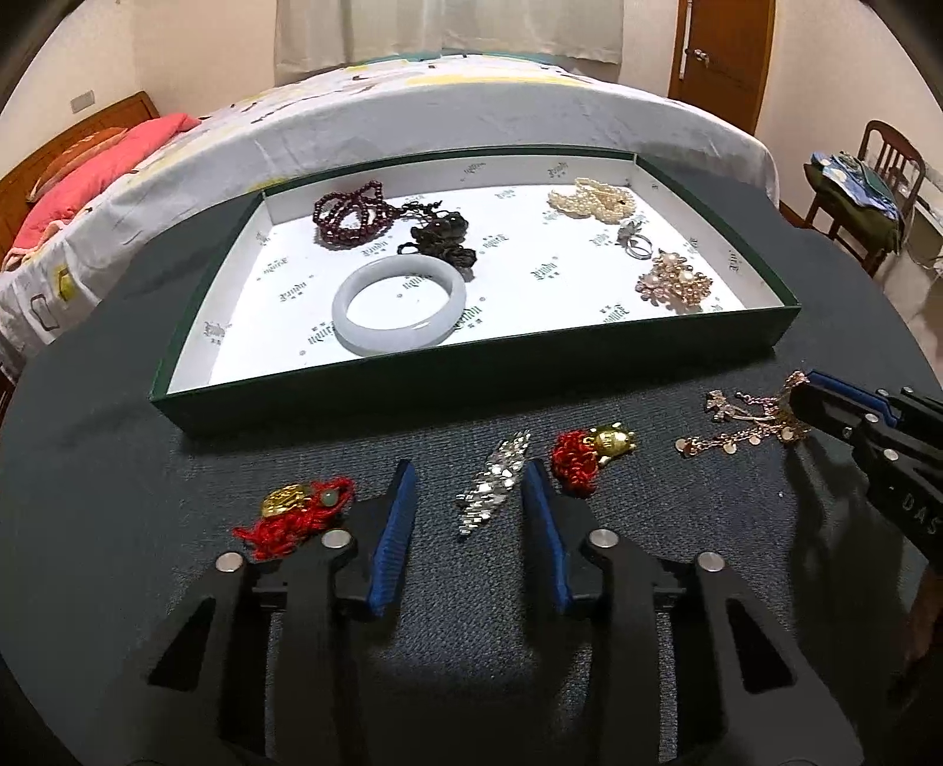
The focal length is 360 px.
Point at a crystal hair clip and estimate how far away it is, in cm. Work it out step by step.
Position in the image: (494, 481)
Edge pixels: (479, 472), (509, 496)
Size in pixels = √((509 − 479)² + (496 − 472)²) = 38 px
True size ≈ 1.4 cm
Depth = focal length × true size ÷ size in pixels = 360 × 1.4 ÷ 38 = 13.3 cm
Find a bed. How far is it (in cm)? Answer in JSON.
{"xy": [413, 112], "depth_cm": 35.5}
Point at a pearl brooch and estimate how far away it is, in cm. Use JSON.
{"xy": [673, 281], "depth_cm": 17.5}
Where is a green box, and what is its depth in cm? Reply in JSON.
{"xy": [780, 325], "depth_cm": 14.5}
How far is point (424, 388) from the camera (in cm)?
13.3
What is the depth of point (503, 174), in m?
0.264
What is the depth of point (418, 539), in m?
0.115
